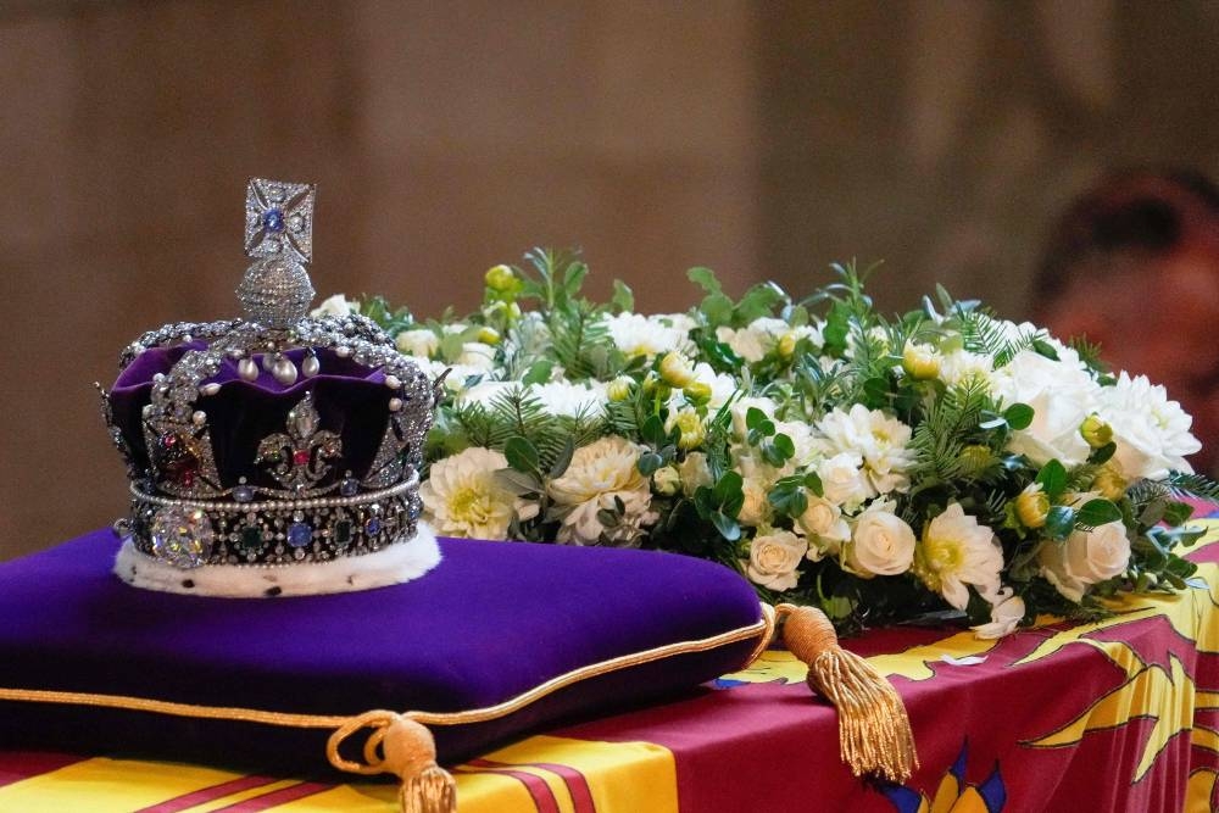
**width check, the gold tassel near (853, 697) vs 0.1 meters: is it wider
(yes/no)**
No

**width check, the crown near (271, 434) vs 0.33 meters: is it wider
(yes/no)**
No

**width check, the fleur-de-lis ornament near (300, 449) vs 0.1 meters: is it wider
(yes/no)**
No

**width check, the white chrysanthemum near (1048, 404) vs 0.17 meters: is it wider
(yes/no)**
No

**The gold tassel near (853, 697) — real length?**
0.16 meters

